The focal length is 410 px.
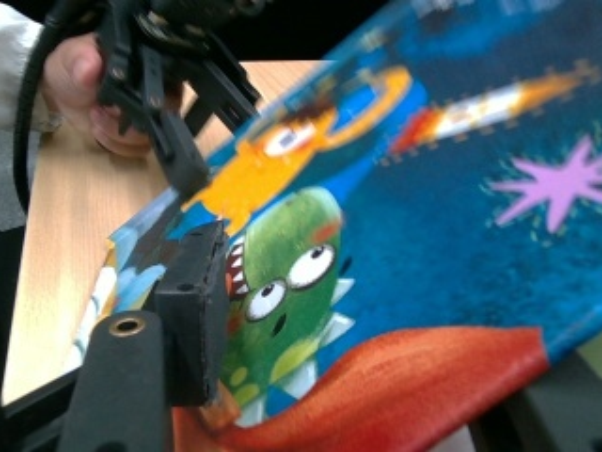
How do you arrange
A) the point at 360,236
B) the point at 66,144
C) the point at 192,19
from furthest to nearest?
the point at 66,144, the point at 192,19, the point at 360,236

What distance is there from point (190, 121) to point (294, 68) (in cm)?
29.8

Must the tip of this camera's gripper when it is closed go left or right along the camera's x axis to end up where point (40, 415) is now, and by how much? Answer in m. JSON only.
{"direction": "left", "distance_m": 0.039}

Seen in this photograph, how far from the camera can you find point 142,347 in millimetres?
62

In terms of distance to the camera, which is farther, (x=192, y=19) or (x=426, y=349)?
(x=192, y=19)

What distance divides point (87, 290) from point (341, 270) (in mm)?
183

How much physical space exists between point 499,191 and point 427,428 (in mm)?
43

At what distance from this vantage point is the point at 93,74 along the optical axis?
241 mm

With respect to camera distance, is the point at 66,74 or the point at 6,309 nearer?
the point at 66,74

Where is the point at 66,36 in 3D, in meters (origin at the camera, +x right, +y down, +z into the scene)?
(-0.159, -0.129, 0.264)

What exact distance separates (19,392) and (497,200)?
7.96 inches

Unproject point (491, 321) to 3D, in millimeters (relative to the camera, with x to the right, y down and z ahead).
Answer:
(28, 14, 63)

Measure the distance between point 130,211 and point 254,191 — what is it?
5.75 inches

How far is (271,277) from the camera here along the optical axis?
110mm

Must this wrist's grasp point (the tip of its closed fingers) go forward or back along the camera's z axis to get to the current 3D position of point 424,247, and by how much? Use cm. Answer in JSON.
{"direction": "back", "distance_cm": 3.3}

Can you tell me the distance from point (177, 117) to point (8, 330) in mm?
208

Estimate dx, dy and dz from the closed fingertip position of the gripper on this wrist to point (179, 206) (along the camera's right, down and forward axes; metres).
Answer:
(-0.061, -0.016, 0.090)

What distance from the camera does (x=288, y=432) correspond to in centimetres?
7.1

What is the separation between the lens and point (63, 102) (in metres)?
0.273

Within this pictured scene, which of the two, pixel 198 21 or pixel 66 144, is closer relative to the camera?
pixel 198 21

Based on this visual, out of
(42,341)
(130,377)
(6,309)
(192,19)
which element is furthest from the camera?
(6,309)

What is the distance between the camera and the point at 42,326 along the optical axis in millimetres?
197

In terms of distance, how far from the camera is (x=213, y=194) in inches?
7.39

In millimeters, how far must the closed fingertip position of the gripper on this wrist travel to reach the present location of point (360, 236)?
24

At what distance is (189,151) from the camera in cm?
19.4

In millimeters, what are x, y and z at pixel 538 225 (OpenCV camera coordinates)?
(38, 0, 69)

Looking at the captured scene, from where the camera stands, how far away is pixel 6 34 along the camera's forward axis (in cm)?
26.6
